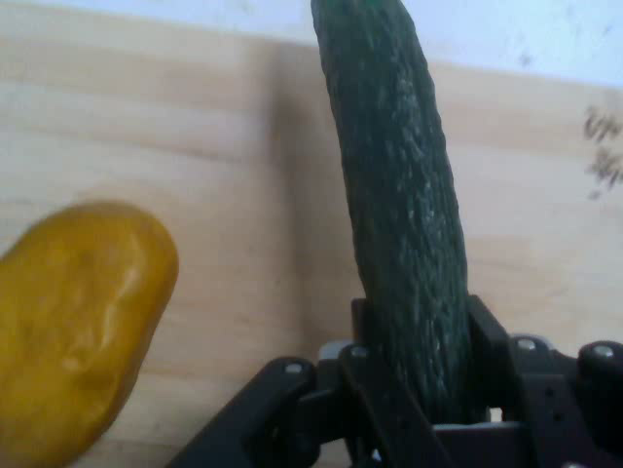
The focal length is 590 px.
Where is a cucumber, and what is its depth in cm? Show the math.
Position in the image: (403, 207)
Opposite edges: (351, 218), (456, 199)
Apparent span = √((456 - 351)² + (218 - 199)²) = 107 px
Physical span ≈ 2.9 cm
Depth = focal length · physical span / apparent span = 590 · 2.9 / 107 = 16.0 cm
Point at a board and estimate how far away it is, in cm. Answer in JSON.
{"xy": [198, 126], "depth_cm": 26.2}
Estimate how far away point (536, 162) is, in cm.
27.7
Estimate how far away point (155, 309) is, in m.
0.199
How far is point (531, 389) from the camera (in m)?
0.112
